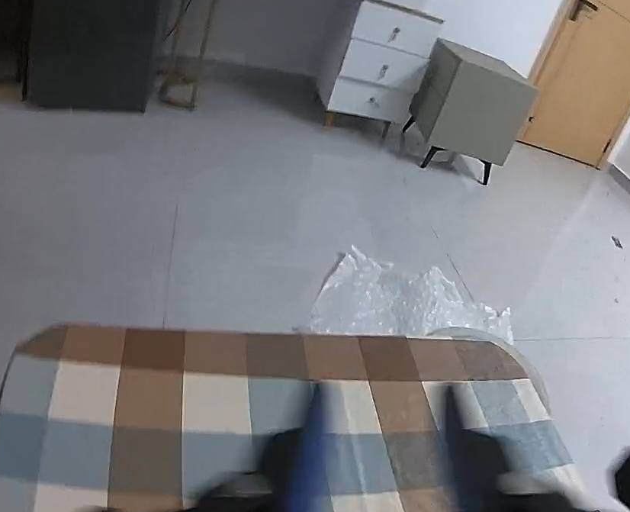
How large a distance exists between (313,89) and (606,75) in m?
1.77

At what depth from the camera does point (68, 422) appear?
13.54 inches

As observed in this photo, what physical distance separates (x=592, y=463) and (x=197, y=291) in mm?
948

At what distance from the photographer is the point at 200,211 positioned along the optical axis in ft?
3.98

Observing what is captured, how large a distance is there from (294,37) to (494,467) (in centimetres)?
218.3

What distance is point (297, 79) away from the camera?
6.873 feet

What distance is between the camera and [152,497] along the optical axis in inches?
12.47

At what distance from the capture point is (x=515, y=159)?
2265 millimetres

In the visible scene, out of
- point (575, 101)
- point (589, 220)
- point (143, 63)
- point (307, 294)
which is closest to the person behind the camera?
point (307, 294)

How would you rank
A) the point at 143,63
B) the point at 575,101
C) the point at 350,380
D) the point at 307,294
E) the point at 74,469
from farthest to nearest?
the point at 575,101, the point at 143,63, the point at 307,294, the point at 350,380, the point at 74,469

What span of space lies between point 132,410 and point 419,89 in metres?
1.79

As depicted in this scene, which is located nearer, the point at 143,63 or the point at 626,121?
the point at 143,63

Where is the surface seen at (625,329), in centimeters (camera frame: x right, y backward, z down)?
(101.0, -128.5, 23.3)

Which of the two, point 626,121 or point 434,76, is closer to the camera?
point 434,76

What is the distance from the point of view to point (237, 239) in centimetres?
116.0

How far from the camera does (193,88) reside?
1.79 m

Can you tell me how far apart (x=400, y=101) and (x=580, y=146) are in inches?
61.49

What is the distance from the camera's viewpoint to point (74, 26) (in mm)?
1279

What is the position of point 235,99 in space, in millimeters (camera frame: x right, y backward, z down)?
(-341, -1859, -644)

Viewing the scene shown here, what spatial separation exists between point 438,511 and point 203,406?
22.9cm

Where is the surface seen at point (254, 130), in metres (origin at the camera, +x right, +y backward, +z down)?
(-0.229, -1.678, -0.459)

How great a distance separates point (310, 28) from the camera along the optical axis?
1.97 meters
